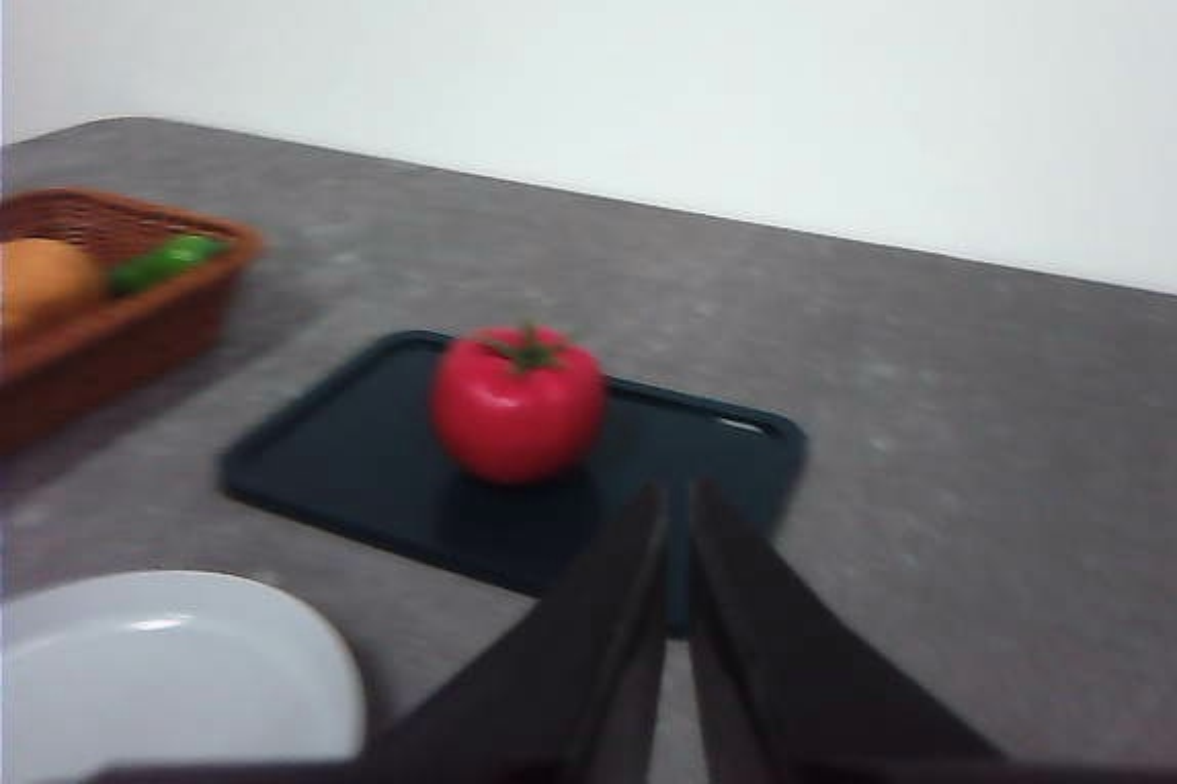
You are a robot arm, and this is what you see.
the grey plate depth from viewpoint - 34.1cm
distance the tray at (x=331, y=458) to the tomato at (x=515, y=401) - 11.5cm
the tomato width (real) - 8.1cm
sensor-to-tray distance - 46.7cm
the tomato range from camera - 42.1cm
